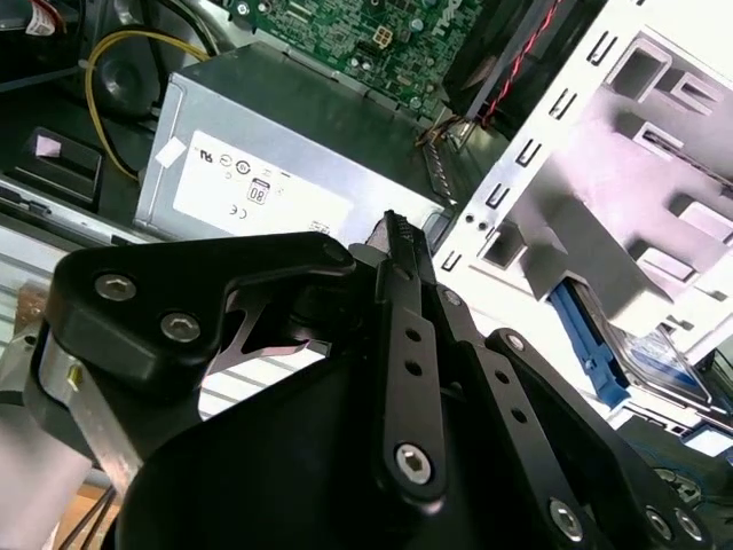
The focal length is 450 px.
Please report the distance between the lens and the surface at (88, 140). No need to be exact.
approximately 304 millimeters
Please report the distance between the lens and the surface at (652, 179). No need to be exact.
approximately 358 millimeters
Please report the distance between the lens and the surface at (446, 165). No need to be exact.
approximately 271 millimeters
